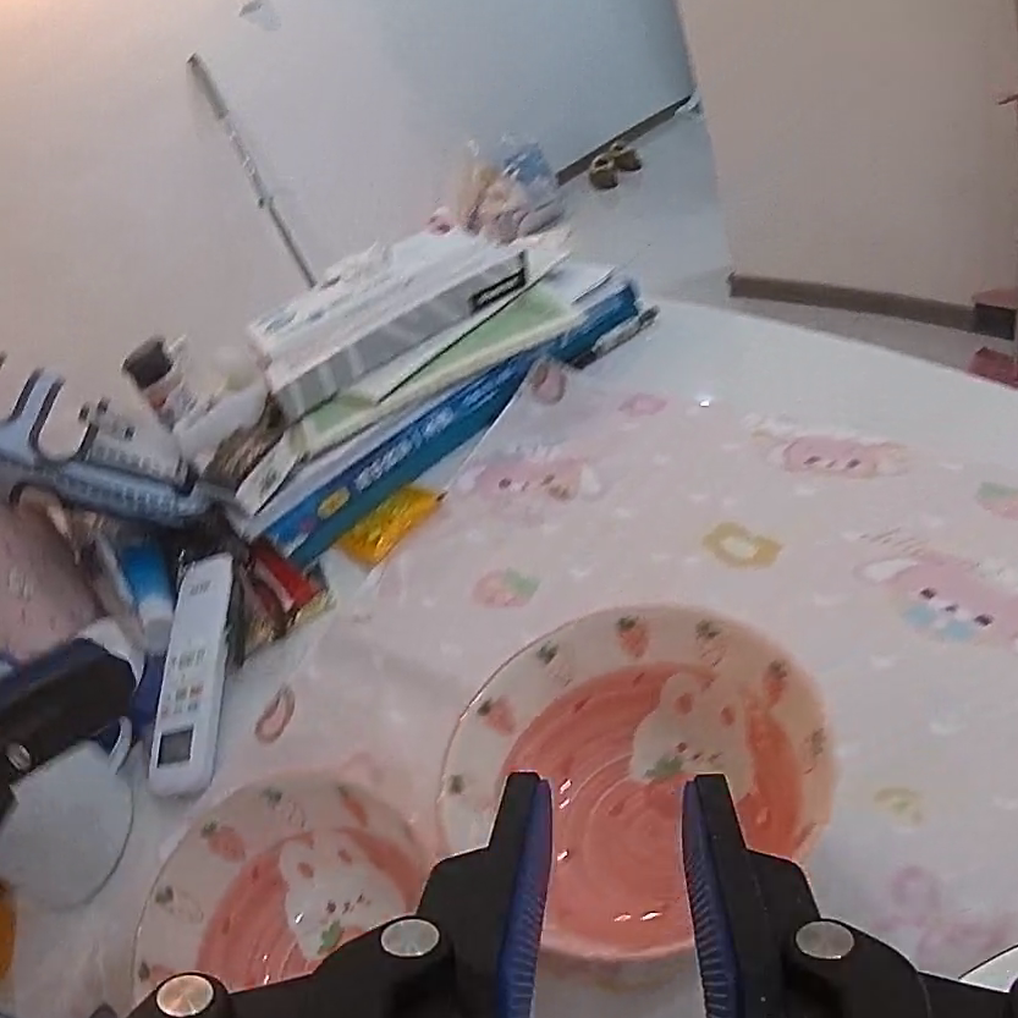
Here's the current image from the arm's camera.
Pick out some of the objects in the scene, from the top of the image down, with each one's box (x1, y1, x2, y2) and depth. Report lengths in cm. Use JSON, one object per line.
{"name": "white box", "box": [248, 232, 528, 422], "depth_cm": 44.4}
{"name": "blue book", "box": [252, 281, 639, 565], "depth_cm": 40.6}
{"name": "yellow snack packet", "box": [337, 485, 440, 567], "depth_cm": 40.9}
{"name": "white remote control", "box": [148, 554, 235, 797], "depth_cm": 33.6}
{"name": "pink bowl", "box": [440, 607, 833, 962], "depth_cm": 27.8}
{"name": "pink bowl", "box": [136, 775, 429, 995], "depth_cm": 23.1}

